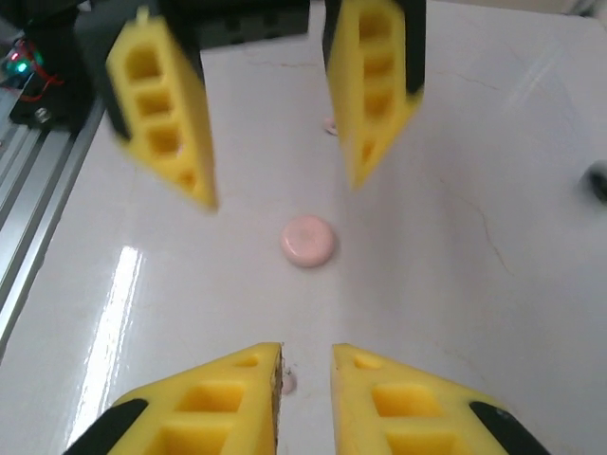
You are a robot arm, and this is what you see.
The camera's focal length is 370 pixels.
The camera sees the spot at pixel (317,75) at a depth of 47.0 centimeters.
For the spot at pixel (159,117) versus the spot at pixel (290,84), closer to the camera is the spot at pixel (159,117).
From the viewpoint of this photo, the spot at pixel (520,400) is 29.5 centimeters away.
